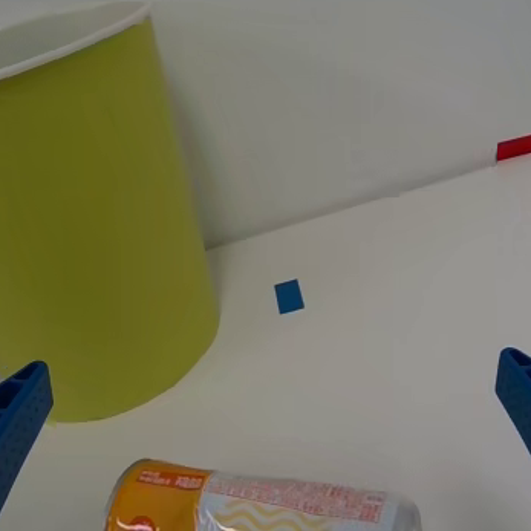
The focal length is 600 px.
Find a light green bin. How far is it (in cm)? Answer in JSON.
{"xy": [55, 228], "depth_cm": 31.7}
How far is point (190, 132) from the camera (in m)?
0.499
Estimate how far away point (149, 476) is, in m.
0.274
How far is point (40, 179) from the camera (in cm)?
30.1
